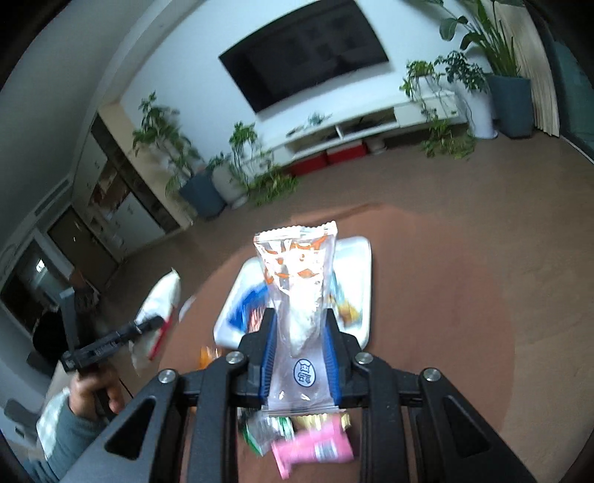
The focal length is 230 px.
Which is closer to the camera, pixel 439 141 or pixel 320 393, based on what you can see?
pixel 320 393

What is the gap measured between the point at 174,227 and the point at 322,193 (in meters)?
2.549

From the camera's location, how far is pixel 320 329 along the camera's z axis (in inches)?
4.32

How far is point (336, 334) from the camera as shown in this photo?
0.095 meters

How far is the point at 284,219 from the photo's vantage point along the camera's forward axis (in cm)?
171.8

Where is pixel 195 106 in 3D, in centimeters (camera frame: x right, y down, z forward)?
(-112.7, -166.9, 190.1)

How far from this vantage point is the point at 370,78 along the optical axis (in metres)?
1.415

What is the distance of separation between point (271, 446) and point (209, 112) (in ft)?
8.759

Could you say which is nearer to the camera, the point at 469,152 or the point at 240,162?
the point at 469,152

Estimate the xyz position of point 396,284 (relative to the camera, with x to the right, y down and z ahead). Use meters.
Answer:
(0.145, 0.039, 0.313)

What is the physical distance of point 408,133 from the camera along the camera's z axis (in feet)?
5.342

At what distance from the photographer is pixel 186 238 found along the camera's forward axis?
8.931 feet

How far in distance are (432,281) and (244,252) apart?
47.7 cm

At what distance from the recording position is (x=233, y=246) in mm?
1847

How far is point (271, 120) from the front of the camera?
1.947 m

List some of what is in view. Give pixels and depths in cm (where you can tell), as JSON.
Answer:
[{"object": "clear orange-printed packet", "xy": [297, 282]}, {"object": "pink packet", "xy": [316, 448], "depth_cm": 16.9}]

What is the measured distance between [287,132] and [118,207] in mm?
3207

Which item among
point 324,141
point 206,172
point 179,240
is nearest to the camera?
point 324,141
